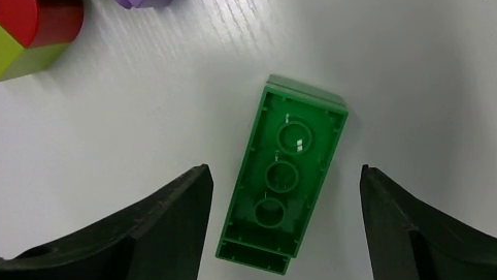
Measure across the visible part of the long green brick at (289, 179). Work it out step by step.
Physical size ~ 3.1 cm
Endpoints: (242, 165), (320, 188)
Size in pixels = sqrt((320 - 242)**2 + (188 - 165)**2) = 81 px
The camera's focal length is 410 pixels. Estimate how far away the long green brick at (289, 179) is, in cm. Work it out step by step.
Depth = focal length * physical size / size in pixels = 410 * 3.1 / 81 = 15.7 cm
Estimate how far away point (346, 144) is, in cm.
18.1
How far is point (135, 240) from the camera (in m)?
0.09
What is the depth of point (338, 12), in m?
0.17
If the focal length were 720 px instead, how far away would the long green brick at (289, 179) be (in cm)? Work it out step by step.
Depth = focal length * physical size / size in pixels = 720 * 3.1 / 81 = 27.6 cm
